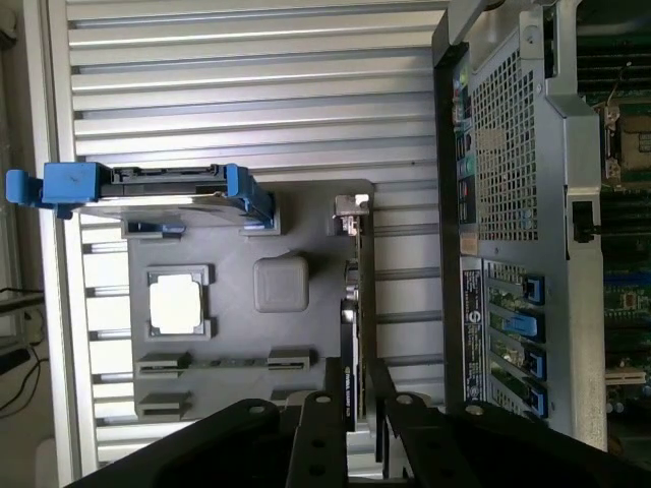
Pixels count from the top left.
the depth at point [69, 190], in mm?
197 mm

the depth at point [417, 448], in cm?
8.2 cm

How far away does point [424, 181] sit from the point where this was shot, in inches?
14.2 in

